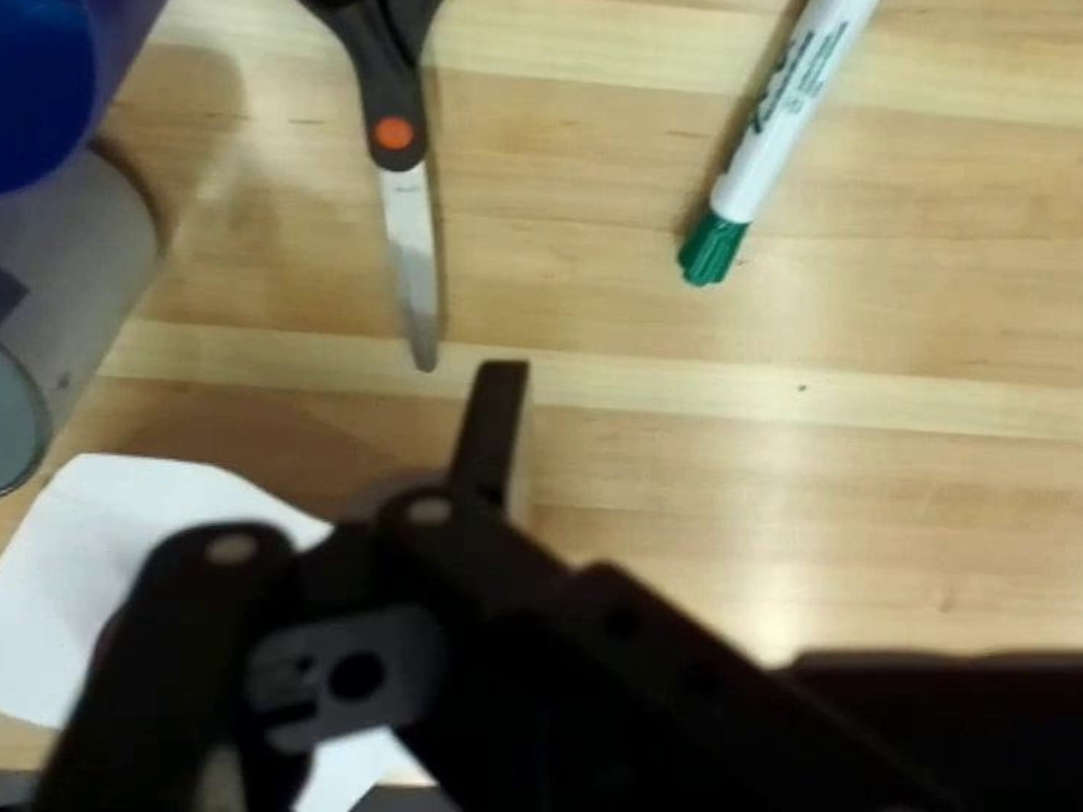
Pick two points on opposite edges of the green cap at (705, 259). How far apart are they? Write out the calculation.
Actual size ≈ 2.5 cm
Opposite edges: (692, 285), (725, 220)
Apparent size = √((725 − 692)² + (285 − 220)²) = 73 px
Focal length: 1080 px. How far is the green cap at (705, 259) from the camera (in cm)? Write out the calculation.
Distance = focal length × actual size ÷ apparent size = 1080 × 2.5 ÷ 73 = 37.0 cm
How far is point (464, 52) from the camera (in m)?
0.329
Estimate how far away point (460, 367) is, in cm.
39.8
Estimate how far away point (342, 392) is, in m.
0.403
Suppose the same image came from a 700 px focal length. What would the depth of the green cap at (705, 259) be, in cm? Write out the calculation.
Distance = focal length × actual size ÷ apparent size = 700 × 2.5 ÷ 73 = 24.0 cm
